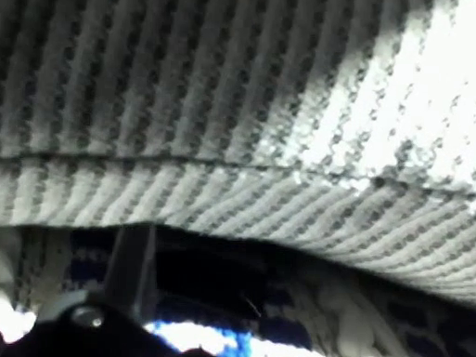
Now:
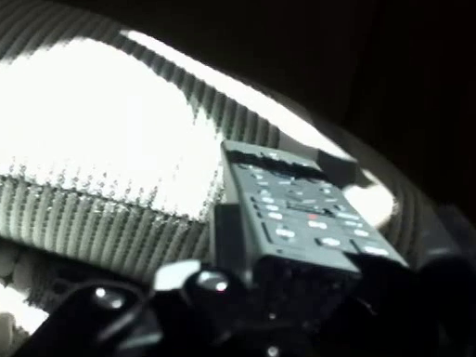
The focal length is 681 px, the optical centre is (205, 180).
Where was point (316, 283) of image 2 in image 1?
moved
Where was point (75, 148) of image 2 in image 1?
out of view
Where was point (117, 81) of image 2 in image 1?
out of view
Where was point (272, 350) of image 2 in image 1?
on the gripper
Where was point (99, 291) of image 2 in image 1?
on the gripper
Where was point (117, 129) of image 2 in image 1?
out of view
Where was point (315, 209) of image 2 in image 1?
out of view
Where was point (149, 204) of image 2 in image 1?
out of view
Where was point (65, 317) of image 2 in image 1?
on the gripper
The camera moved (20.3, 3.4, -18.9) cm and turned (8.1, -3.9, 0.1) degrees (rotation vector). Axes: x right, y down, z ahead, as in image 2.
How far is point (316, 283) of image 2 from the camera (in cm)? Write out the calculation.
Same point in image 1: it moved, so can't triangulate
Estimated depth ~ 16.0 cm
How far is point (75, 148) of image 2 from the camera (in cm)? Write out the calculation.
Same point in image 1: out of view, so can't triangulate
Estimated depth ~ 36.8 cm
